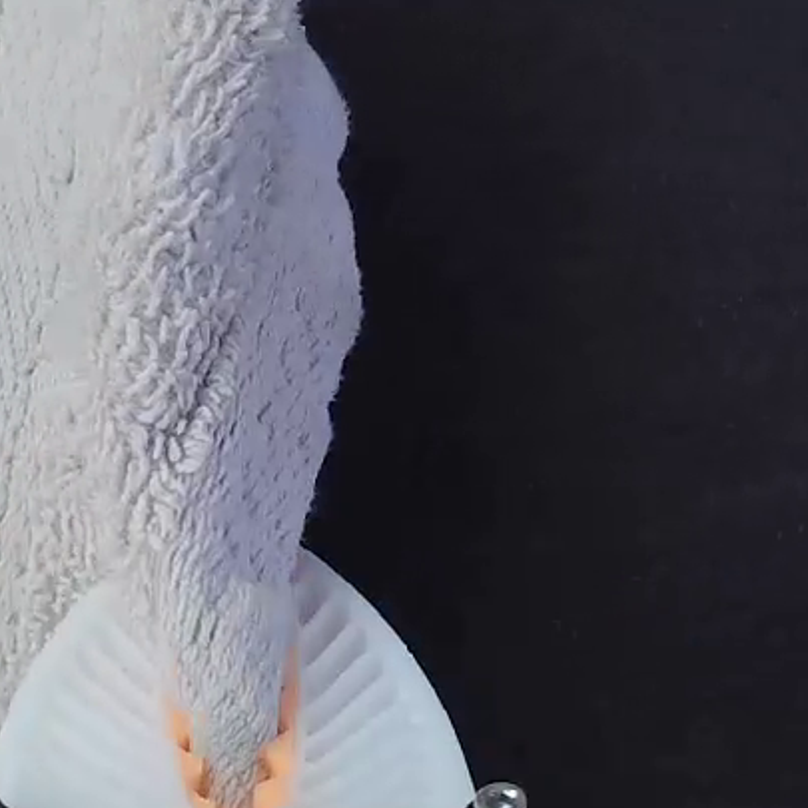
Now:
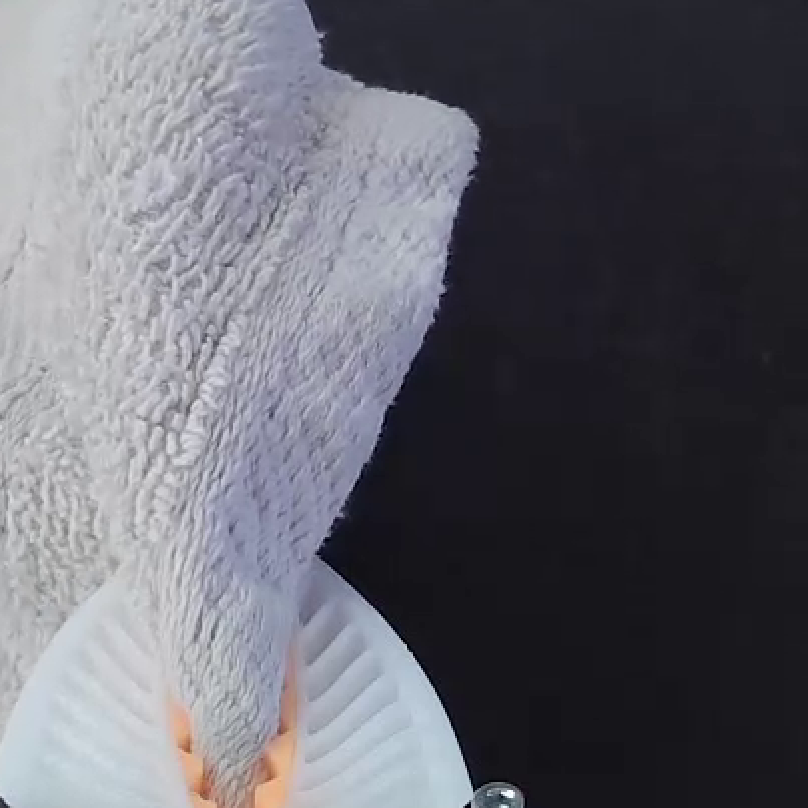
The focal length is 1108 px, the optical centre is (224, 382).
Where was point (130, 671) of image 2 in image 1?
moved
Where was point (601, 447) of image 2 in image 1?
out of view
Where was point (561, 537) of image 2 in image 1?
out of view
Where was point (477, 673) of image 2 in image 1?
out of view
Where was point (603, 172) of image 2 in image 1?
[611, 516]
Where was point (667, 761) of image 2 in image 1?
out of view
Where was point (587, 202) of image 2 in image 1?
[582, 579]
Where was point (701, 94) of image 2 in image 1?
[779, 339]
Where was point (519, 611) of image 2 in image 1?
out of view
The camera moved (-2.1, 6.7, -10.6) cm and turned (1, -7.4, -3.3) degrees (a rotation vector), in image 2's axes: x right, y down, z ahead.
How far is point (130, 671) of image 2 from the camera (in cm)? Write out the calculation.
Match in image 1: it moved, so can't triangulate
Estimated depth: about 12.6 cm
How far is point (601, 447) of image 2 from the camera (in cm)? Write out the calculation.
Match in image 1: out of view, so can't triangulate
Estimated depth: about 20.7 cm
